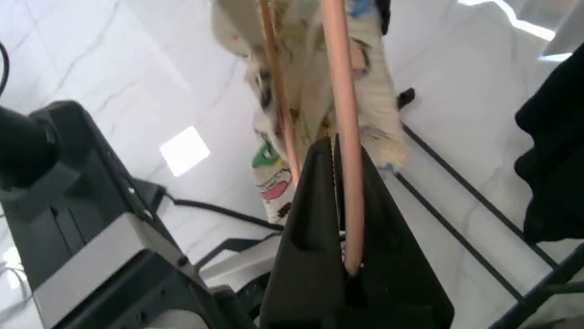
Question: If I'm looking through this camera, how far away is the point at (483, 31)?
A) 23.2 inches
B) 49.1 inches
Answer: B

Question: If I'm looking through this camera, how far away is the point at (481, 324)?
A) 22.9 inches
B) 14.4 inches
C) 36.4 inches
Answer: C

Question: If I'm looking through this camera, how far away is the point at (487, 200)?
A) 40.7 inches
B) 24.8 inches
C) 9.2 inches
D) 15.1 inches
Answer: A

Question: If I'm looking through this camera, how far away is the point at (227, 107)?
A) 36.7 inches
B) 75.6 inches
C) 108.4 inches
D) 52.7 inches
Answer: D

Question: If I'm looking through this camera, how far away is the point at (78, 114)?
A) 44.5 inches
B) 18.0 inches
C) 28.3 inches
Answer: B

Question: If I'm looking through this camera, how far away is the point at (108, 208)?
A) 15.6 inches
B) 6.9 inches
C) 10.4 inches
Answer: A

